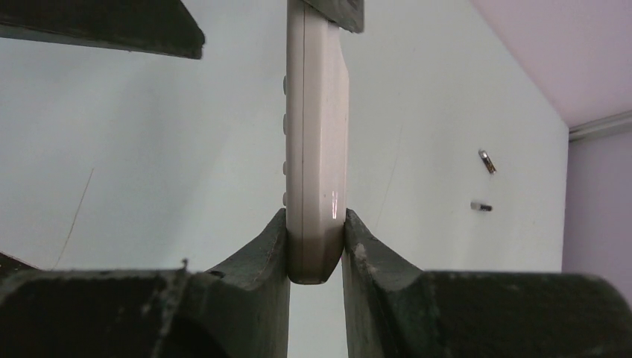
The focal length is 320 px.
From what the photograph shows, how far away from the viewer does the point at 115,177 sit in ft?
0.814

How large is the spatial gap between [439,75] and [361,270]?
0.502 metres

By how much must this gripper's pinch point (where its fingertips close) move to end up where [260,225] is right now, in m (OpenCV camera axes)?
(-0.054, 0.026, 0.153)

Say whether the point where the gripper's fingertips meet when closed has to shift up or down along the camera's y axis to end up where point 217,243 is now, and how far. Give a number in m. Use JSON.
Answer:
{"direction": "down", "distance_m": 0.038}

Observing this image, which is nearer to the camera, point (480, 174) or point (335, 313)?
point (335, 313)

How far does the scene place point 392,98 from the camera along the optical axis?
43.8 cm

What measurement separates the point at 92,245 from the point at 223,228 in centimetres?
9.6

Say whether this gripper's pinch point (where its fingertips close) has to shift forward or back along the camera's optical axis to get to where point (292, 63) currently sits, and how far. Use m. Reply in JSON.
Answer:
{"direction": "back", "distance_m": 0.043}

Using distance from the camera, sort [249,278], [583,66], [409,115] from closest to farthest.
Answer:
[249,278], [409,115], [583,66]

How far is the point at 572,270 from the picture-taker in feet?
2.020

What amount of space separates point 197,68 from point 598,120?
0.860 metres

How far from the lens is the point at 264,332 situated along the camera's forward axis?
6.8 cm

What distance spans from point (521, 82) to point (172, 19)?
2.387 feet

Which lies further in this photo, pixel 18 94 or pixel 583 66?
pixel 583 66

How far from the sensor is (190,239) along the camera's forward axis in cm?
26.7

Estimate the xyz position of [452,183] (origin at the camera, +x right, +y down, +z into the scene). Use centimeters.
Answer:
(19.7, 0.5, 46.9)

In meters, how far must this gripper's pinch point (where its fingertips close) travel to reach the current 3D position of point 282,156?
0.188

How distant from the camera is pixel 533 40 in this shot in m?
0.634

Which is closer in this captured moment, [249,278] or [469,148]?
[249,278]

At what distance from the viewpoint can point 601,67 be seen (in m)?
0.629

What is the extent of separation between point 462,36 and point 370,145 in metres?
0.340

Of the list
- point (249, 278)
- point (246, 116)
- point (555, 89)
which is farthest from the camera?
point (555, 89)

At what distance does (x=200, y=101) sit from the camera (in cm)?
29.7

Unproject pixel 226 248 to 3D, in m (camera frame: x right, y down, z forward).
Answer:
(-0.081, 0.060, 0.282)

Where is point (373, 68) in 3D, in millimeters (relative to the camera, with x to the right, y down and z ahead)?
(74, -150, 431)

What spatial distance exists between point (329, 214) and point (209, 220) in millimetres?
195

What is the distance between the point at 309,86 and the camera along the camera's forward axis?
0.105 m
